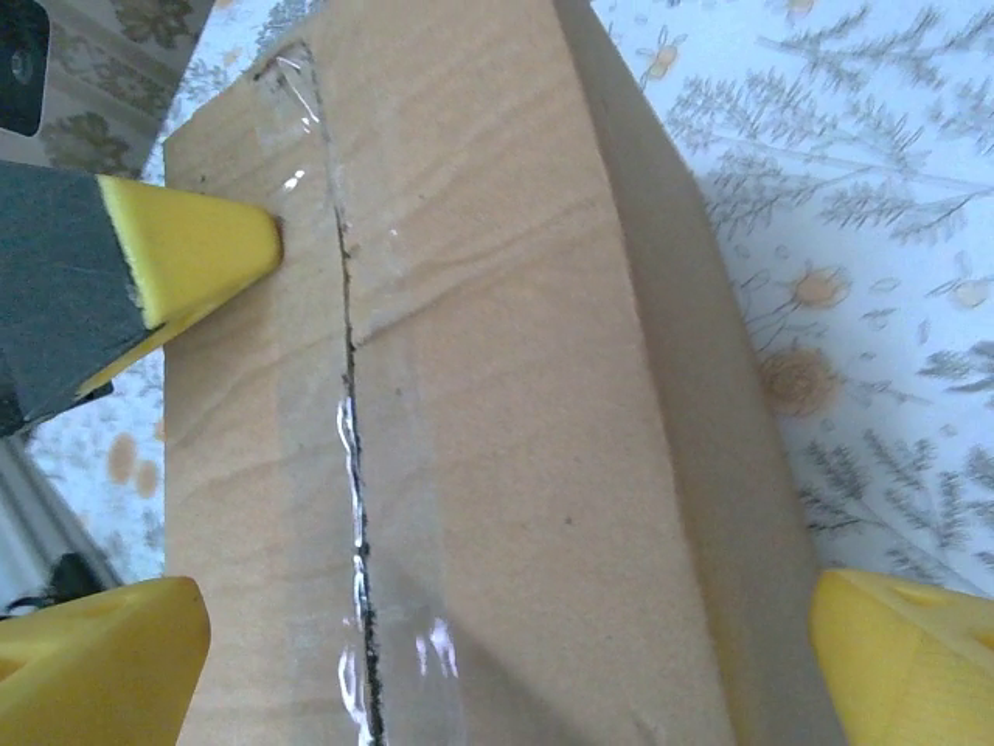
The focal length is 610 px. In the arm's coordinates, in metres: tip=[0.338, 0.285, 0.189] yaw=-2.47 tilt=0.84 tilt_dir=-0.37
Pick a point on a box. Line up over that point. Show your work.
Box: at (514, 313)
Where the gripper would land: (537, 597)
Gap right in the image ≈ -0.001 m
Gap up in the image ≈ 0.050 m
Image right, in the arm's axes = (cos(yaw), sin(yaw)) = (cos(-2.47), sin(-2.47)) = (-0.783, -0.622)
Image up, in the arm's axes = (-sin(yaw), cos(yaw)) = (0.622, -0.783)
Move = gap right × image right + gap up × image up = -0.001 × (-0.783, -0.622) + 0.050 × (0.622, -0.783) = (0.032, -0.039) m
New position = tip + move = (0.338, 0.285) + (0.032, -0.039) = (0.370, 0.246) m
Length of the move = √(0.032² + (-0.039)²) = 0.050 m
Lined up before the move (within 0.02 m)? 0.050 ≥ 0.02, so no
